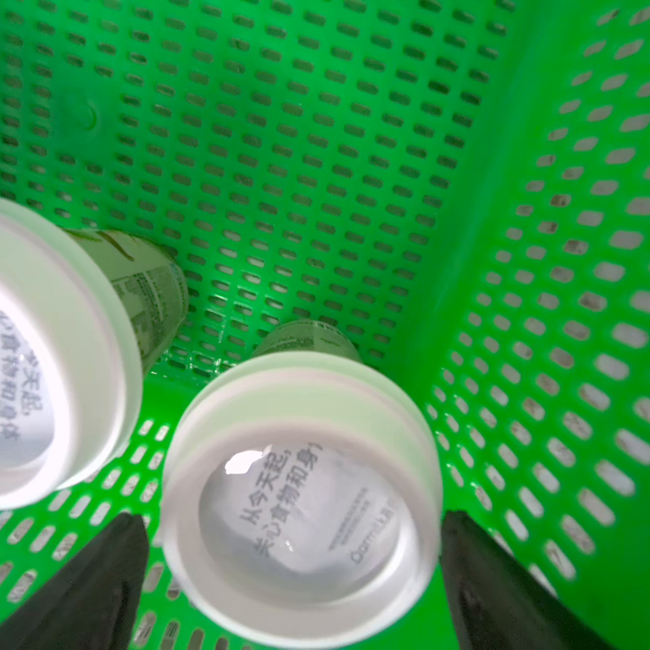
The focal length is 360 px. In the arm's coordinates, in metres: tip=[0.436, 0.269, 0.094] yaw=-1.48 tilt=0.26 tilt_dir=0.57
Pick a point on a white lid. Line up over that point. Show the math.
White lid: pixel (288, 597)
Going straight down, the gripper lands at: (295, 530)
Offset right in the picture: about -0.001 m
Offset up in the picture: about -0.016 m
Picture right, in the arm's axes = (cos(yaw), sin(yaw)) = (cos(-1.48), sin(-1.48)) = (0.091, -0.996)
Picture up, in the arm's axes = (-sin(yaw), cos(yaw)) = (0.996, 0.091)
Move = offset right * picture right + offset up * picture up = -0.001 * (0.091, -0.996) + (-0.016) * (0.996, 0.091) = (-0.016, 0.000) m
Goal = tip + move = (0.436, 0.269) + (-0.016, 0.000) = (0.420, 0.269) m
Distance to move = sqrt((-0.016)^2 + 0.000^2) = 0.016 m
Lined up before moving (within 0.02 m)? 0.016 < 0.02, so yes
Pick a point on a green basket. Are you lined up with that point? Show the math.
Green basket: pixel (523, 186)
Going straight down, the gripper lands at: (295, 530)
Offset right in the picture: about 0.067 m
Offset up in the picture: about 0.084 m
Picture right, in the arm's axes = (cos(yaw), sin(yaw)) = (cos(-1.48), sin(-1.48)) = (0.091, -0.996)
Picture up, in the arm's axes = (-sin(yaw), cos(yaw)) = (0.996, 0.091)
Move = offset right * picture right + offset up * picture up = 0.067 * (0.091, -0.996) + 0.084 * (0.996, 0.091) = (0.090, -0.059) m
Goal = tip + move = (0.436, 0.269) + (0.090, -0.059) = (0.526, 0.210) m
Distance to move = sqrt(0.090^2 + (-0.059)^2) = 0.108 m
Lined up (within 0.02 m)? 0.108 >= 0.02, so no
